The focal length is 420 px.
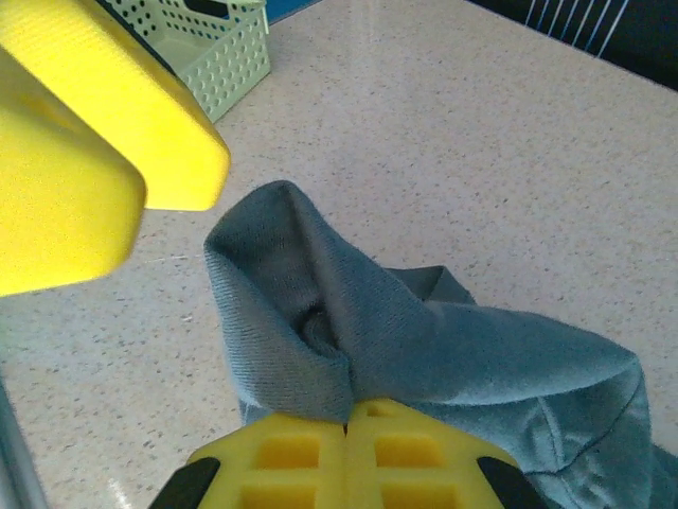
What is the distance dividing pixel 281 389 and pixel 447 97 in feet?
1.562

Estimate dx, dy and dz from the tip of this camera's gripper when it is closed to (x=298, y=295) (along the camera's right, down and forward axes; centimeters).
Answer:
(-1.1, -2.6, 0.6)

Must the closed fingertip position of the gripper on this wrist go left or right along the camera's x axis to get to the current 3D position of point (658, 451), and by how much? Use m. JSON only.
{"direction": "right", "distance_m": 0.202}

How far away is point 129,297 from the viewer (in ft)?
1.186

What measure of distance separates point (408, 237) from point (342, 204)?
7.3 centimetres

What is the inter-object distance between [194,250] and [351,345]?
32.6 centimetres

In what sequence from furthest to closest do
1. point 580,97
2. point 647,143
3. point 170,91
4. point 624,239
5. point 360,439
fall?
point 580,97, point 647,143, point 624,239, point 170,91, point 360,439

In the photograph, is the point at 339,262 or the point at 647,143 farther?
the point at 647,143

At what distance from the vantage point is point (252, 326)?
8.6cm

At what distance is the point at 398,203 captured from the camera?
0.401 metres

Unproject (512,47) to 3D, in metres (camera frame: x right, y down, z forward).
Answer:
(0.221, -0.272, 0.528)

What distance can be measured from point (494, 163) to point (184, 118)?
38.6 centimetres

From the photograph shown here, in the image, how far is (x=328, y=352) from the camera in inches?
3.45

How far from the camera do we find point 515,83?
1.602ft

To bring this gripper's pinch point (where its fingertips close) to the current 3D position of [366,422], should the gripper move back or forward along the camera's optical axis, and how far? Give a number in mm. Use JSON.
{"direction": "back", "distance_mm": 18}

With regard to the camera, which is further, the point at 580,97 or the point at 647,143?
the point at 580,97

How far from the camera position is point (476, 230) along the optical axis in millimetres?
378

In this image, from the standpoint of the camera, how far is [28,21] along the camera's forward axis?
8.4 cm

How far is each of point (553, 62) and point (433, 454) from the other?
0.573 metres

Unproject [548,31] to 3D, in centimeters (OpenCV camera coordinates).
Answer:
(28.0, -30.7, 55.4)

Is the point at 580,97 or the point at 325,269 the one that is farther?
the point at 580,97

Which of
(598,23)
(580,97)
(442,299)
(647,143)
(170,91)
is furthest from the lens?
(598,23)

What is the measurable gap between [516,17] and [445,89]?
0.203 m

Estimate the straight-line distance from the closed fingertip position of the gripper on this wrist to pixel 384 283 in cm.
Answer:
3.2

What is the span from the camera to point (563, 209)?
385 millimetres

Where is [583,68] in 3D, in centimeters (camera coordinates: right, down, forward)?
(29.4, -23.0, 49.7)

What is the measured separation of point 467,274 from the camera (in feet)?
1.162
